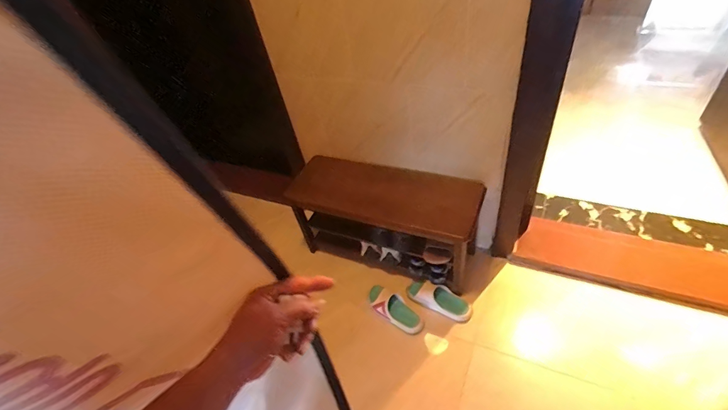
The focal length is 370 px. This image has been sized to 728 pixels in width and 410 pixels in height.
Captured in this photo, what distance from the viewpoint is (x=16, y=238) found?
18.4 cm

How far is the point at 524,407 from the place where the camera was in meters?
1.232

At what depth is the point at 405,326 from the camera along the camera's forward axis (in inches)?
63.78

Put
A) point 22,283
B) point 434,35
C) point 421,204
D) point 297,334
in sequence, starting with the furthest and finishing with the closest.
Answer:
point 421,204, point 434,35, point 297,334, point 22,283

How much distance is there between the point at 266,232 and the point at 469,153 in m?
1.105

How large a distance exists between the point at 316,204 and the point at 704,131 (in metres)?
2.290

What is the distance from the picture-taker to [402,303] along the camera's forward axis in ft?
5.410

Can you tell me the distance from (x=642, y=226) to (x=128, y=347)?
213.4cm

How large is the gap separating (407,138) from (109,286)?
1375 mm

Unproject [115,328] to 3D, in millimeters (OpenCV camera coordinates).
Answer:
(-203, 101, 303)

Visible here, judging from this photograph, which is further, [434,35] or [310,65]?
[310,65]

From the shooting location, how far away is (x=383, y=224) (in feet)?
5.215

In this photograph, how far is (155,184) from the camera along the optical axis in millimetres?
226

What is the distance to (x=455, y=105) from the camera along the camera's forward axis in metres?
1.346

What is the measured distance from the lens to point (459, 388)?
1.413 meters

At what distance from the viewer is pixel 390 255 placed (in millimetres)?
1676

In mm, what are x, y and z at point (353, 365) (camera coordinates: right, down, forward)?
(-46, 703, 1632)

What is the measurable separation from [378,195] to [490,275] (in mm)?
666

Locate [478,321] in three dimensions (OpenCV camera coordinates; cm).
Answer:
(48.1, 48.9, 155.8)

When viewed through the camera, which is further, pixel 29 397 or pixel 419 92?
pixel 419 92

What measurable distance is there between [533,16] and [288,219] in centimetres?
141.4

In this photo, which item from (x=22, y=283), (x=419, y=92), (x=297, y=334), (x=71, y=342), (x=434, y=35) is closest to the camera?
(x=22, y=283)

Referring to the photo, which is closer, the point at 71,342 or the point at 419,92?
the point at 71,342
